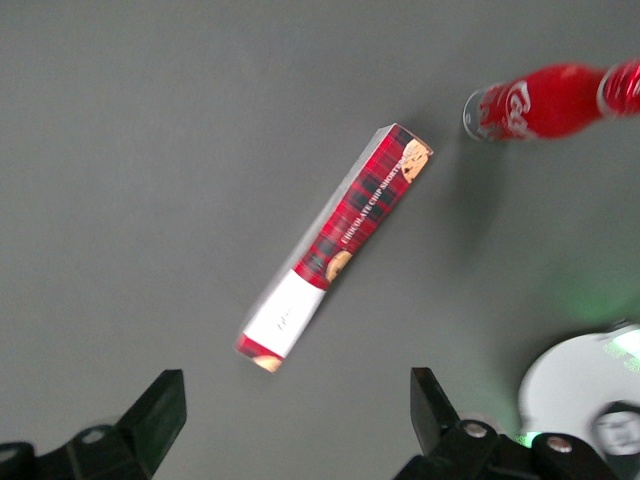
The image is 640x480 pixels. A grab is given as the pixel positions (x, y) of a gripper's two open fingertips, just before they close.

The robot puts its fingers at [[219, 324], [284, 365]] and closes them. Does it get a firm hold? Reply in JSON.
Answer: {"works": false, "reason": "off_balance"}

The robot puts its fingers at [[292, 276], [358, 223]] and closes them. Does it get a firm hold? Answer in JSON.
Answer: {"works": false, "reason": "too_narrow"}

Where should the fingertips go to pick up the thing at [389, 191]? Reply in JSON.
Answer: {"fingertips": [[297, 232], [352, 266]]}

